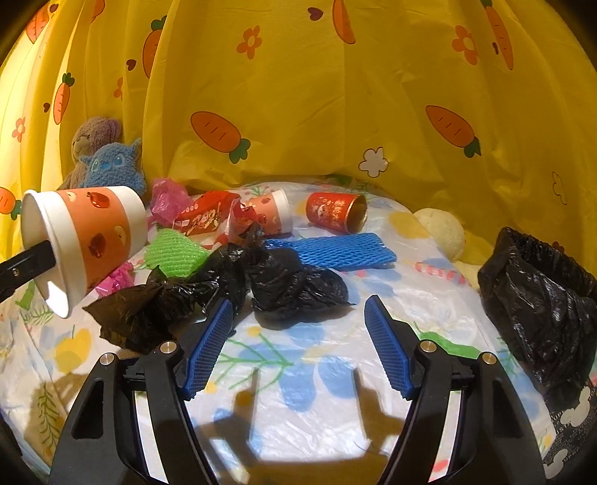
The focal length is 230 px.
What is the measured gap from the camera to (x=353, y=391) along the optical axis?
14.7 centimetres

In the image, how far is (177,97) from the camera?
37.4 centimetres

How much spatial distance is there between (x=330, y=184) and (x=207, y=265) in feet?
1.218

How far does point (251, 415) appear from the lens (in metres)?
0.129

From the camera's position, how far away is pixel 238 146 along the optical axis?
0.490 m

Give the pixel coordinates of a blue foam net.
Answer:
(335, 254)

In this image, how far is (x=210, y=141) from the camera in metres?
0.480

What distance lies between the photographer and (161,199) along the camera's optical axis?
0.349 meters

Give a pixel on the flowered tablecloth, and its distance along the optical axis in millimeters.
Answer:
(298,410), 134 millimeters

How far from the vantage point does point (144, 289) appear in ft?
0.560

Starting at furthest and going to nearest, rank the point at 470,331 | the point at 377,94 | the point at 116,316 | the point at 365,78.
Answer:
the point at 377,94 > the point at 365,78 > the point at 470,331 > the point at 116,316

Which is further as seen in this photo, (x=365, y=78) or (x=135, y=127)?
(x=135, y=127)

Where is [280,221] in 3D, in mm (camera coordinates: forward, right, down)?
(332, -23, -33)

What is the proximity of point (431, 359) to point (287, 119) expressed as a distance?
1.463 ft

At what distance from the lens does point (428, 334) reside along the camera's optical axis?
18.8 cm

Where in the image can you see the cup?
(93, 238)

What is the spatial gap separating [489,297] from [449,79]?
1.415 feet

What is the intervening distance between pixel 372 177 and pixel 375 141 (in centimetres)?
7.8

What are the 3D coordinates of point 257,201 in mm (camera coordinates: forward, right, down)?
(335, -57, -63)

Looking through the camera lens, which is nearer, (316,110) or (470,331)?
(470,331)

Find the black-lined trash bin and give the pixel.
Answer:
(537, 309)

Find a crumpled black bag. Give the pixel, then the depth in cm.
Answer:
(294, 283), 19.5 cm
